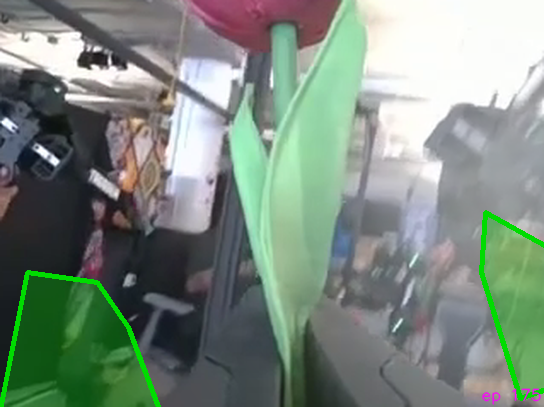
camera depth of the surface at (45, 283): 320 cm
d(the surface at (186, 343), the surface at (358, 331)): 275 cm
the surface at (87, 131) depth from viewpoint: 324 cm
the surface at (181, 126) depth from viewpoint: 503 cm
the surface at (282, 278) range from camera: 9 cm
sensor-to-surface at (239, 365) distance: 7 cm
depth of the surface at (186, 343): 271 cm
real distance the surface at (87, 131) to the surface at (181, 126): 183 cm
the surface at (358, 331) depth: 8 cm
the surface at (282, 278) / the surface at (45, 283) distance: 344 cm
